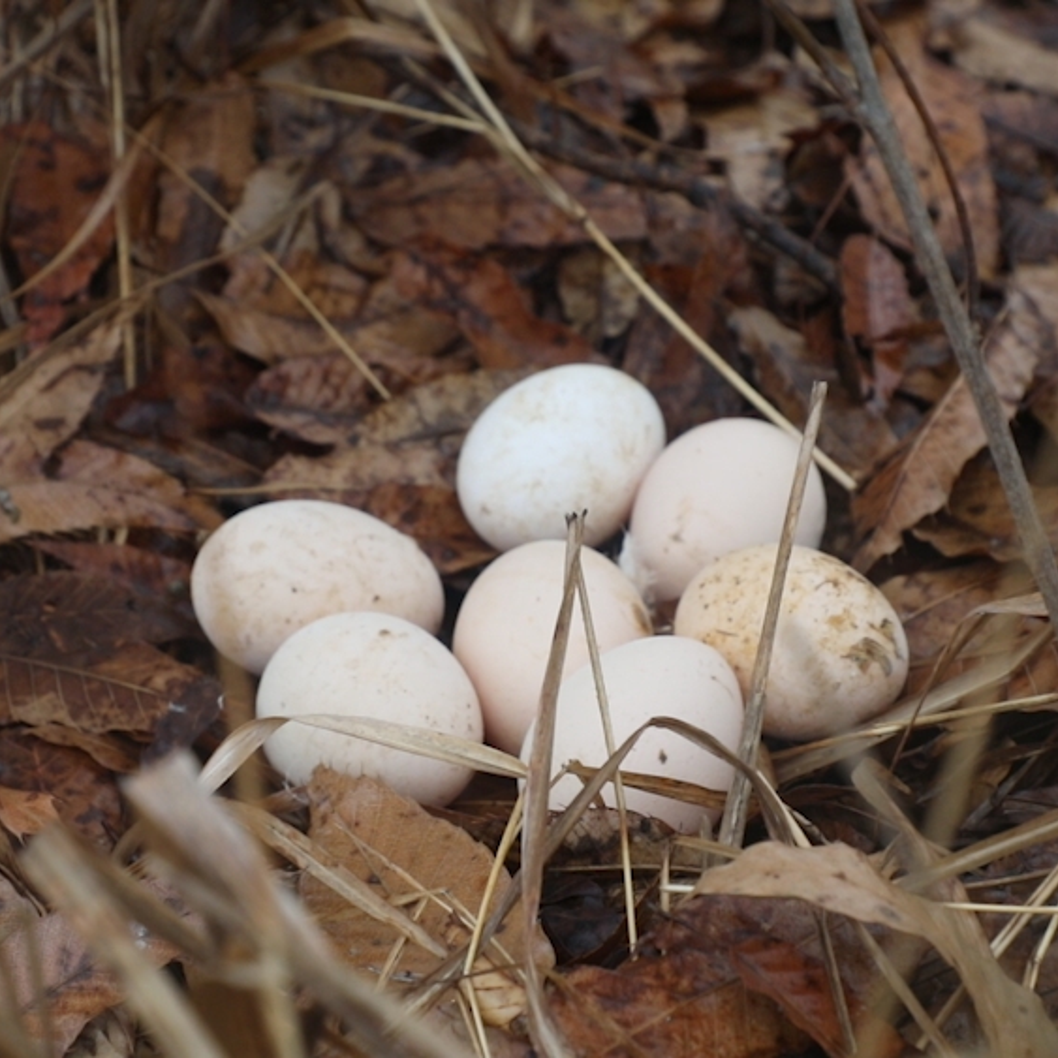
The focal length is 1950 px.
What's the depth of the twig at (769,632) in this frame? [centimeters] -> 37.8 centimeters
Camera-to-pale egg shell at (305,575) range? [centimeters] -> 43.8 centimeters
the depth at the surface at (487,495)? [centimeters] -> 46.5 centimeters
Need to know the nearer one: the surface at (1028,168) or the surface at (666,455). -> the surface at (666,455)
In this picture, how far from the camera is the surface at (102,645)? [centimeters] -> 44.4 centimeters
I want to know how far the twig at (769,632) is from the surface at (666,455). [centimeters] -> 9.4 centimeters
